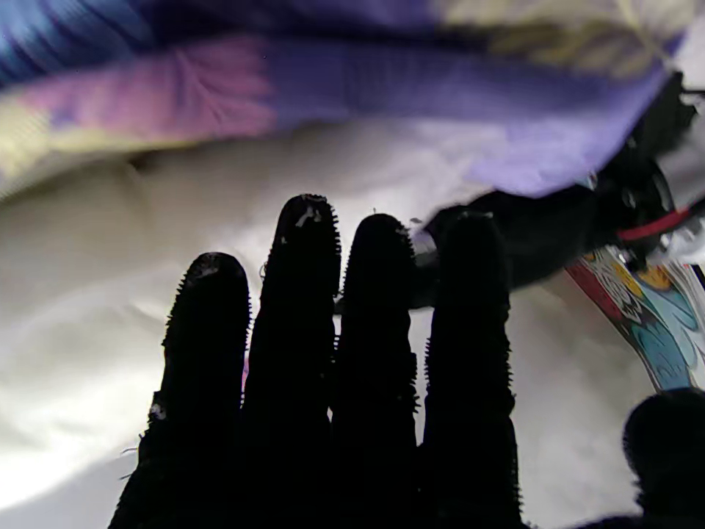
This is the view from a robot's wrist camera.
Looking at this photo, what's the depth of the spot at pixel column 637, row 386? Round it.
36 inches.

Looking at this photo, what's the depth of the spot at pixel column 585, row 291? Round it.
41 inches.

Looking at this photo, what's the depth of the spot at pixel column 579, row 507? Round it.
32 inches.

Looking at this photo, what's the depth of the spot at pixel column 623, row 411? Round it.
35 inches.

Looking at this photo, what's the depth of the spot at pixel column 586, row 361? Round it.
37 inches.

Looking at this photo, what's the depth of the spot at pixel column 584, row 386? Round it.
36 inches.

